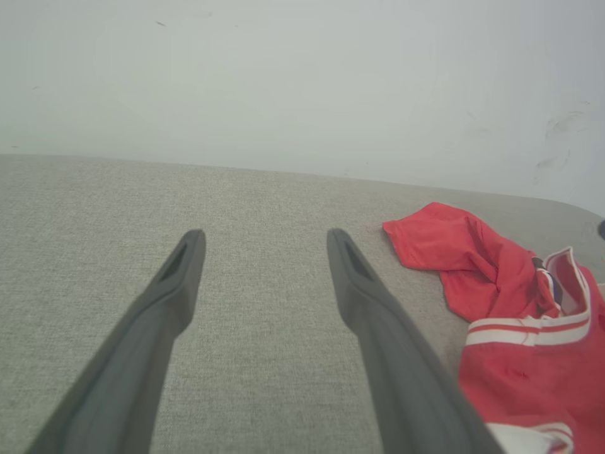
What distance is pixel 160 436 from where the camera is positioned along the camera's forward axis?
153mm

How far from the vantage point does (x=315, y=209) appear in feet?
1.180

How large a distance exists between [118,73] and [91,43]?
5.5 centimetres

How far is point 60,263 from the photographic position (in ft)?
0.719

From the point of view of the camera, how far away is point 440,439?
0.172ft

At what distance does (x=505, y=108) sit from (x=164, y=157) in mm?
693

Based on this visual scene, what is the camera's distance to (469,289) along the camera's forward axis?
27.4 cm

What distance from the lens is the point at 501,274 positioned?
27.4 centimetres

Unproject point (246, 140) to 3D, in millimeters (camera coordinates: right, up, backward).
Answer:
(-107, 165, -573)

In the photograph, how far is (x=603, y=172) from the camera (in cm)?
80.4

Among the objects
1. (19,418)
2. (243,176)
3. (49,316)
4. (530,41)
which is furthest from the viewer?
(530,41)

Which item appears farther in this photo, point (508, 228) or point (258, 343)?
point (508, 228)

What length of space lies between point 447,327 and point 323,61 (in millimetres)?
462

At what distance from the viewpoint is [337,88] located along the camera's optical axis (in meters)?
0.554

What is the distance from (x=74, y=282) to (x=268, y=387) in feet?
0.516

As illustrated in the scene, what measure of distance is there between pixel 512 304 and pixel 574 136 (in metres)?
0.709

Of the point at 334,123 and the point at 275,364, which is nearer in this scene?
the point at 275,364

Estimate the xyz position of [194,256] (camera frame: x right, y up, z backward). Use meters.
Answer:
(-0.033, -0.009, -0.091)

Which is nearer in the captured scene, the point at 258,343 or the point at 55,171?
the point at 258,343

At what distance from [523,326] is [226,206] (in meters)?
0.268

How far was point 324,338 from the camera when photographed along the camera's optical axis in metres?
0.218

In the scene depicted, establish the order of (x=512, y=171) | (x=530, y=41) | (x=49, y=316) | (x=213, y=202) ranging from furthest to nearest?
1. (x=512, y=171)
2. (x=530, y=41)
3. (x=213, y=202)
4. (x=49, y=316)

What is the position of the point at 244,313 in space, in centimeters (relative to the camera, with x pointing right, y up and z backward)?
(-4.2, -6.2, -21.9)
